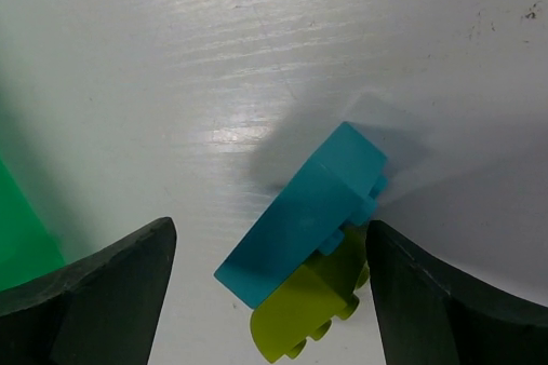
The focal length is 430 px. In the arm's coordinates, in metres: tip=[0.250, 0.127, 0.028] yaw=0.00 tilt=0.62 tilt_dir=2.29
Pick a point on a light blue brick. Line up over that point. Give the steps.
Light blue brick: pixel (308, 205)
Where the gripper would land: (269, 228)
Gap right in the picture ~ 0.021 m
Gap up in the picture ~ 0.020 m
Picture right, in the arm's axes = (cos(yaw), sin(yaw)) = (cos(0.00), sin(0.00)) = (1.000, 0.000)
Picture up, in the arm's axes = (-sin(yaw), cos(yaw)) = (0.000, 1.000)
Move = gap right * picture right + gap up * picture up = 0.021 * (1.000, 0.000) + 0.020 * (0.000, 1.000) = (0.021, 0.020) m
New position = tip + move = (0.250, 0.127) + (0.021, 0.020) = (0.271, 0.147) m
Length of the move = sqrt(0.021**2 + 0.020**2) = 0.029 m
Lined up before moving (within 0.02 m)? 0.029 >= 0.02, so no
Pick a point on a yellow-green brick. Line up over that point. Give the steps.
Yellow-green brick: pixel (308, 308)
Where the gripper would land: (269, 228)
Gap right in the picture ~ 0.022 m
Gap up in the picture ~ -0.017 m
Picture right, in the arm's axes = (cos(yaw), sin(yaw)) = (cos(0.00), sin(0.00)) = (1.000, 0.000)
Picture up, in the arm's axes = (-sin(yaw), cos(yaw)) = (0.000, 1.000)
Move = gap right * picture right + gap up * picture up = 0.022 * (1.000, 0.000) + (-0.017) * (0.000, 1.000) = (0.022, -0.017) m
New position = tip + move = (0.250, 0.127) + (0.022, -0.017) = (0.272, 0.110) m
Length of the move = sqrt(0.022**2 + (-0.017)**2) = 0.028 m
Lined up before moving (within 0.02 m)? 0.028 >= 0.02, so no
